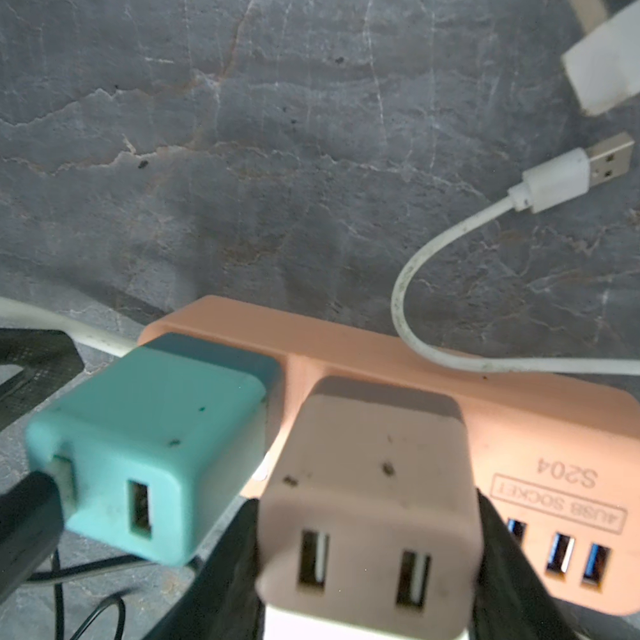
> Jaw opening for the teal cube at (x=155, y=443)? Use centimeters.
4.6cm
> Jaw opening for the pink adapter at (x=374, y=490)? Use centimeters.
3.7cm
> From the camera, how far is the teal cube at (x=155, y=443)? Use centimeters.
8.8cm
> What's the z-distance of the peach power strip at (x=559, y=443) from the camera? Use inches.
4.2in
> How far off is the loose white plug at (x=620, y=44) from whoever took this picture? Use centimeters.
8.9cm
